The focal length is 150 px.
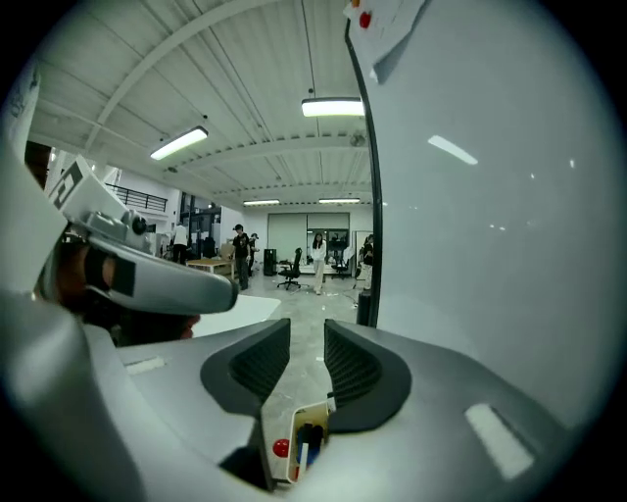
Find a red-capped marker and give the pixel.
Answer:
(282, 449)

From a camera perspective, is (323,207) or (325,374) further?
(323,207)

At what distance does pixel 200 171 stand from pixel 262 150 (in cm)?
182.7

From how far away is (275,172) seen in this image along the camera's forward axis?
3296 millimetres

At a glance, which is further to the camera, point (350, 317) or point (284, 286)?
point (284, 286)

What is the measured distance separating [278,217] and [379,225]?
5004 mm

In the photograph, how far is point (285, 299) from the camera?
3311 millimetres

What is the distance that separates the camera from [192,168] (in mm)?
2389

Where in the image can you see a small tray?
(294,416)

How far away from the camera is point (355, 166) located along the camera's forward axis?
9.830 feet

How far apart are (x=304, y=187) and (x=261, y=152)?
213.9 cm

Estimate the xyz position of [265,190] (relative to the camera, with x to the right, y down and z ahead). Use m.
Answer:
(-1.443, -1.790, 4.285)

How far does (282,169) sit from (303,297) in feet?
10.138

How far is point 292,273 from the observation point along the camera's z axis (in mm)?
4159

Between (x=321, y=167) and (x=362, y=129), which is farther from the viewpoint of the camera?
(x=321, y=167)

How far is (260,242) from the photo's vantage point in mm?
5033

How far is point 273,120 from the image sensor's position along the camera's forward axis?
5.501ft

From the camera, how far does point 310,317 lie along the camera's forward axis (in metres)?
2.488

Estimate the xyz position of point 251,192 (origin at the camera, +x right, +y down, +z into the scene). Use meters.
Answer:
(-1.903, -1.764, 4.309)
